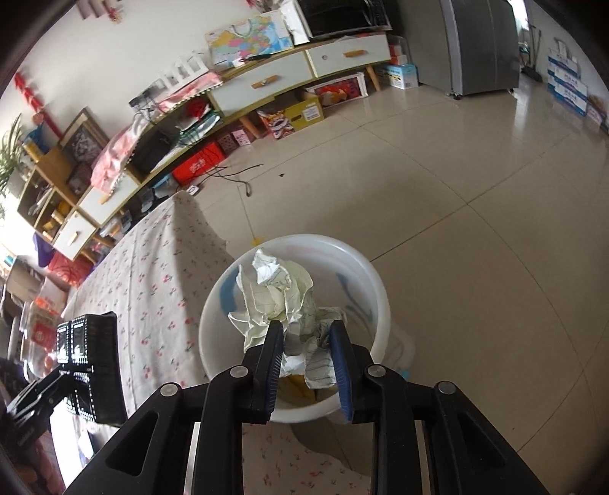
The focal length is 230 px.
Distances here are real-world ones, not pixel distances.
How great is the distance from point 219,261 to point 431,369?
0.47 metres

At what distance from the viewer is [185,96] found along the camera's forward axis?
73.0cm

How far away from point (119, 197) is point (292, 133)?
0.96 meters

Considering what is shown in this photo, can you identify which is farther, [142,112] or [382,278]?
[142,112]

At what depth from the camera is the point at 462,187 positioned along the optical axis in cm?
57.1

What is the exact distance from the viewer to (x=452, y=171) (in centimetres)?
61.2

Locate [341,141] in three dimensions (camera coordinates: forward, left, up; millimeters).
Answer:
(849, -145, 515)

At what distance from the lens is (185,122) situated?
88.0 cm

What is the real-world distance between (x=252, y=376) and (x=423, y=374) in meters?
0.45

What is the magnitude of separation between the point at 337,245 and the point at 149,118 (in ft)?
3.67

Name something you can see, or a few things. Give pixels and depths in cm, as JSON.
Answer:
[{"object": "white bucket", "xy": [365, 267], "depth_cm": 21.1}]

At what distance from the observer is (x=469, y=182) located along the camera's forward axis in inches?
22.43

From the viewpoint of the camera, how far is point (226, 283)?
0.25m

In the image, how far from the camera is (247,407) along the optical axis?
64 mm

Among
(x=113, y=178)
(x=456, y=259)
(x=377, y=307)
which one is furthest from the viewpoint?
(x=113, y=178)

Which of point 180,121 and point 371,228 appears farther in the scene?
point 180,121

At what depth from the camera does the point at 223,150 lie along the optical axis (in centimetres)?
108.4

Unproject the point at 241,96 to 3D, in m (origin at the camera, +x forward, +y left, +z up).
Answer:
(0.835, 0.295, 0.785)
